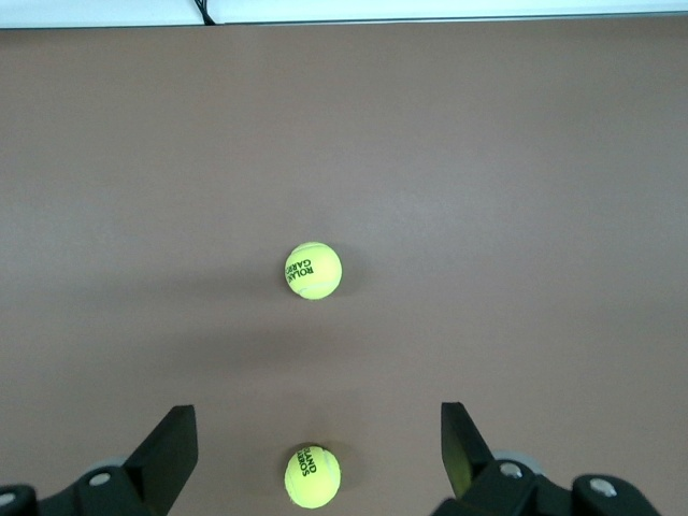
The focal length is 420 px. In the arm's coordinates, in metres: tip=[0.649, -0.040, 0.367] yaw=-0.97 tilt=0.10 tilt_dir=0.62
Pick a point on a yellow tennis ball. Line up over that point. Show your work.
Yellow tennis ball: pixel (314, 475)
Where the gripper would land: (336, 300)
Error right in the image ≈ -0.027 m
Error up in the image ≈ -0.196 m
Image right, in the arm's axes = (cos(yaw), sin(yaw)) = (cos(-0.97), sin(-0.97)) = (0.565, -0.825)
Image up, in the arm's axes = (-sin(yaw), cos(yaw)) = (0.825, 0.565)
Move = error right * image right + error up * image up = -0.027 * (0.565, -0.825) + (-0.196) * (0.825, 0.565) = (-0.177, -0.088) m
Goal = tip + move = (0.649, -0.040) + (-0.177, -0.088) = (0.472, -0.128) m
Length of the move = sqrt((-0.177)^2 + (-0.088)^2) = 0.198 m
Lined up before moving (within 0.02 m)? 0.198 >= 0.02, so no
